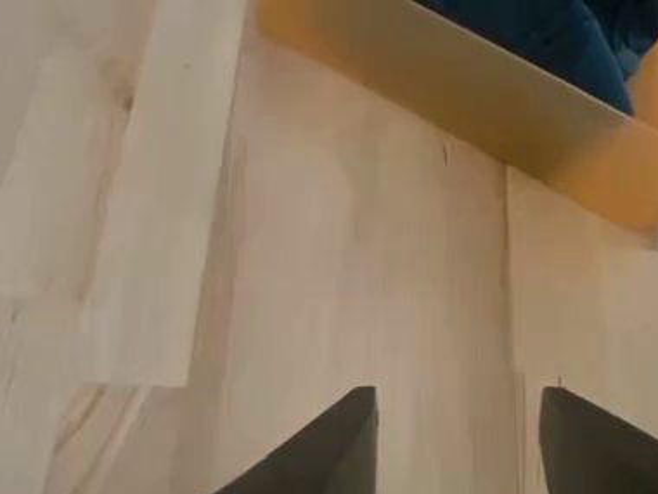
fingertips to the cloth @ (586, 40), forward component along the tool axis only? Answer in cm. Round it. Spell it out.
sixteen centimetres

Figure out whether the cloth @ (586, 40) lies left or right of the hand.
right

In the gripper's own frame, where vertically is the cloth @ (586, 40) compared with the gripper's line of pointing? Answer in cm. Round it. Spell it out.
eight centimetres up

